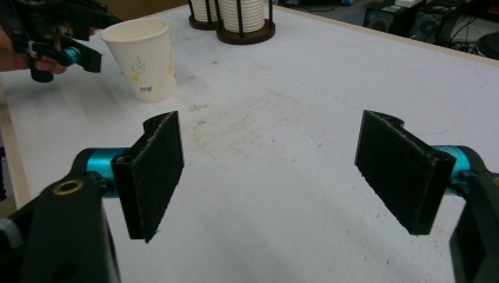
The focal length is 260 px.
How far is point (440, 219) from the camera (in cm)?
18.1
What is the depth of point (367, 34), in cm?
42.6
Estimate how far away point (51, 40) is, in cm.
26.6
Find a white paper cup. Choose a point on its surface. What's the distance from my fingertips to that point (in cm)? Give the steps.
Where the fingertips would meet: pixel (269, 156), depth ≈ 11.2 cm
White paper cup: pixel (139, 30), depth ≈ 30.5 cm
Forward = object depth − fingertip depth = 30.5 − 11.2 = 19.3 cm
Right of the fingertips ≈ -14.0 cm
Down from the fingertips ≈ -13.9 cm
Distance = √(forward² + right² + down²) = √(19.3² + (-14.0)² + (-13.9)²) = 27.6 cm
